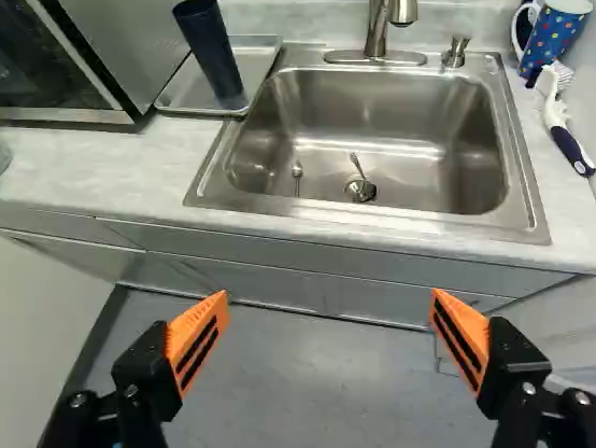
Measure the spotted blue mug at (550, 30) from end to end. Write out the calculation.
Physical size ~ 11.3 cm
Opposite edges: (536, 4), (563, 52)
Size in pixels = sqrt((563 - 536)**2 + (52 - 4)**2) = 55 px
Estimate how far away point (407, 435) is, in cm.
100.9
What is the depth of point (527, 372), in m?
0.109
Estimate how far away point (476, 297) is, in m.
0.614
